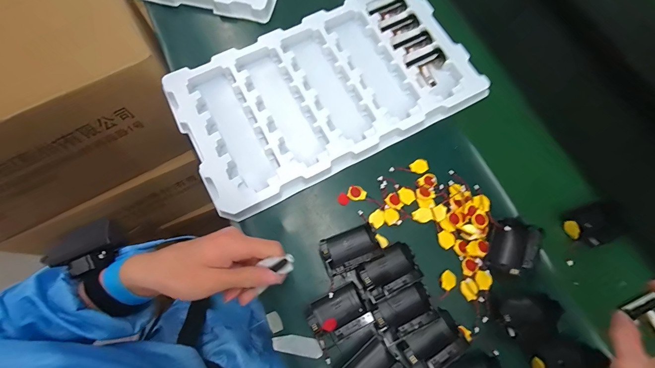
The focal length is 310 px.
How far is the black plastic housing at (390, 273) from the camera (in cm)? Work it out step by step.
Edges: (361, 283), (413, 255)
Real size ≈ 7.3 cm
Apparent size = sqrt((413 - 361)^2 + (283 - 255)^2) = 59 px
Distance = focal length * real size / apparent size = 310 * 7.3 / 59 = 38.4 cm
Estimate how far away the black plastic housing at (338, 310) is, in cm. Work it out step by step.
Edges: (311, 328), (363, 300)
Real size ≈ 7.3 cm
Apparent size = sqrt((363 - 311)^2 + (328 - 300)^2) = 59 px
Distance = focal length * real size / apparent size = 310 * 7.3 / 59 = 38.4 cm
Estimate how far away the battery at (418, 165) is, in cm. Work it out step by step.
Edges: (408, 165), (428, 165)
Real size ≈ 2.9 cm
Apparent size = 428 - 408 = 20 px
Distance = focal length * real size / apparent size = 310 * 2.9 / 20 = 45.0 cm
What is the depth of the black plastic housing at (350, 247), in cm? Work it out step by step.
Edges: (322, 260), (376, 239)
Real size ≈ 7.4 cm
Apparent size = sqrt((376 - 322)^2 + (260 - 239)^2) = 58 px
Distance = focal length * real size / apparent size = 310 * 7.4 / 58 = 39.6 cm
